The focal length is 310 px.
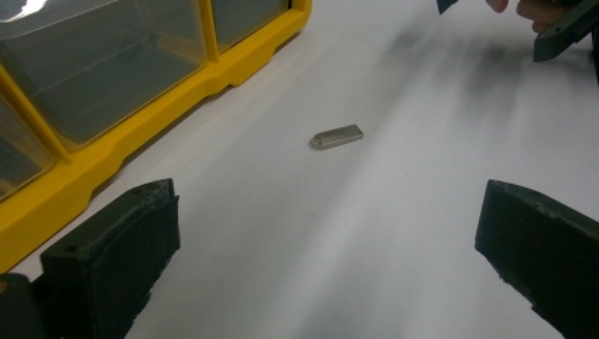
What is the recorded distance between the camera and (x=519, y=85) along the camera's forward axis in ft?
0.94

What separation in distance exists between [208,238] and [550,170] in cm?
24.1

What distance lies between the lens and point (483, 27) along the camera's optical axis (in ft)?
1.18

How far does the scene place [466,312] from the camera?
6.08 inches

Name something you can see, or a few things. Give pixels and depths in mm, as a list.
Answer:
- short bar [338,136]: 225 mm

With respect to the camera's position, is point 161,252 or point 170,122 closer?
point 161,252

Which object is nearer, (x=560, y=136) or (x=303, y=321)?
(x=303, y=321)

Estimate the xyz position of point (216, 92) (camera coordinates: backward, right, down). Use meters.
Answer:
(-0.235, -0.064, -0.059)

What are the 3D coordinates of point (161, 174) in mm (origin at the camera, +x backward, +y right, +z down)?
(-197, -89, 3)

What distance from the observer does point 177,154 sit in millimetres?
209

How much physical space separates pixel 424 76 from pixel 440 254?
0.595 feet

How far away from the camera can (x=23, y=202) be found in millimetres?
146

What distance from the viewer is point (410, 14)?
37.1 centimetres

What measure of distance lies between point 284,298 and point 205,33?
0.18 m

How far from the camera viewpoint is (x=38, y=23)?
118mm

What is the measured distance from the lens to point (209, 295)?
153 millimetres

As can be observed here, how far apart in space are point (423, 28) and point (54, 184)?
0.37 meters

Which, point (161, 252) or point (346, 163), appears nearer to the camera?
point (161, 252)
